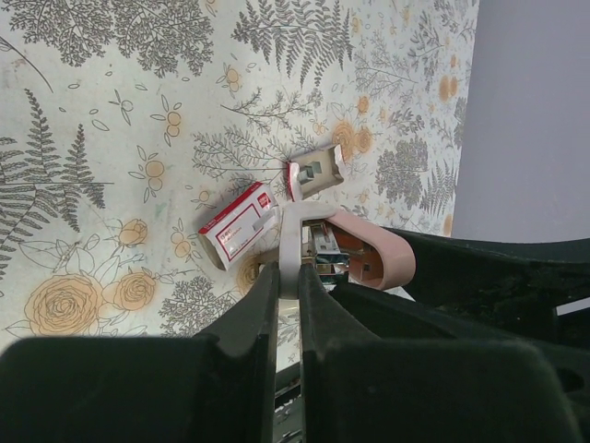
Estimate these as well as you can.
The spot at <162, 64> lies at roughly 23 centimetres from the camera.
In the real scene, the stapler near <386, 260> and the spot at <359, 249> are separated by 2 centimetres, point to point.
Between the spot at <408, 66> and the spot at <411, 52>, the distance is 2 centimetres.
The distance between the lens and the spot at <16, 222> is 19 centimetres.
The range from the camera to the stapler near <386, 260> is 15 centimetres.
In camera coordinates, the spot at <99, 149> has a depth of 21 centimetres.
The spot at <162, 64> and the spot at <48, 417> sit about 24 centimetres from each other.
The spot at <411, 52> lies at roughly 47 centimetres from the camera.
